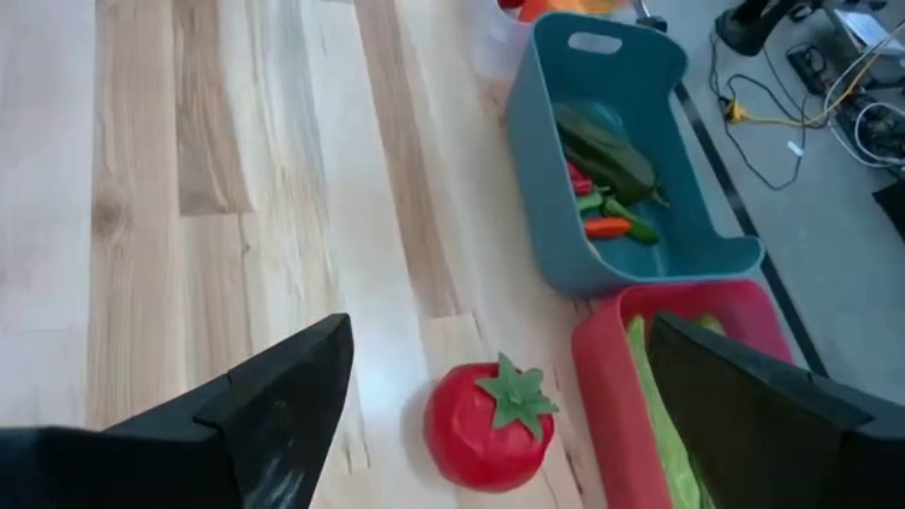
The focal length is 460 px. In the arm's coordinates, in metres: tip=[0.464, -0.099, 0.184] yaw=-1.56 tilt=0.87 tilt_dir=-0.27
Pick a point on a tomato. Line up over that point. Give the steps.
Tomato: at (488, 426)
Where the gripper would land: (380, 425)
Error right in the image ≈ 0.042 m
Error up in the image ≈ -0.006 m
Image right, in the arm's axes = (cos(yaw), sin(yaw)) = (cos(-1.56), sin(-1.56)) = (0.011, -1.000)
Image up, in the arm's axes = (-sin(yaw), cos(yaw)) = (1.000, 0.011)
Move = error right × image right + error up × image up = 0.042 × (0.011, -1.000) + (-0.006) × (1.000, 0.011) = (-0.006, -0.042) m
Goal = tip + move = (0.464, -0.099) + (-0.006, -0.042) = (0.458, -0.141) m
Distance to move = √((-0.006)² + (-0.042)²) = 0.042 m
Lined up already (within 0.02 m)? 0.042 ≥ 0.02, so no
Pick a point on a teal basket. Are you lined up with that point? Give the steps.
Teal basket: at (665, 142)
Where the gripper would land: (380, 425)
Error right in the image ≈ 0.207 m
Error up in the image ≈ 0.219 m
Image right, in the arm's axes = (cos(yaw), sin(yaw)) = (cos(-1.56), sin(-1.56)) = (0.011, -1.000)
Image up, in the arm's axes = (-sin(yaw), cos(yaw)) = (1.000, 0.011)
Move = error right × image right + error up × image up = 0.207 × (0.011, -1.000) + 0.219 × (1.000, 0.011) = (0.221, -0.205) m
Goal = tip + move = (0.464, -0.099) + (0.221, -0.205) = (0.685, -0.304) m
Distance to move = √(0.221² + (-0.205)²) = 0.301 m
Lined up (within 0.02 m)? 0.301 ≥ 0.02, so no
